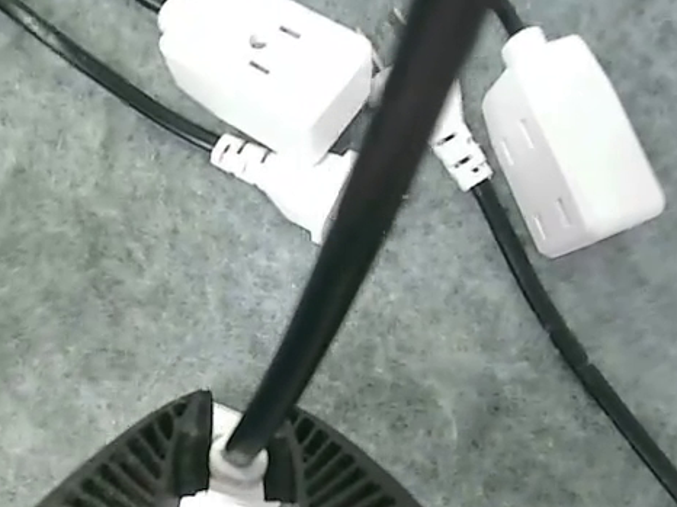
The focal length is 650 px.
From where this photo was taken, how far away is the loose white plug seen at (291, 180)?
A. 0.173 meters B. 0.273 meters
A
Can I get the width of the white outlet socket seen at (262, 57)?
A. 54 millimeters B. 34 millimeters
B
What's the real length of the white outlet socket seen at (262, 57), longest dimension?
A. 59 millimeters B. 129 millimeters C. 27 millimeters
A
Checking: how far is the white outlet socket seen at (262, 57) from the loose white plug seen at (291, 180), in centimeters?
3.1 centimeters
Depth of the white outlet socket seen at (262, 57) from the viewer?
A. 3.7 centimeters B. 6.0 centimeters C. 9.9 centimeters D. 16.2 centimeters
D
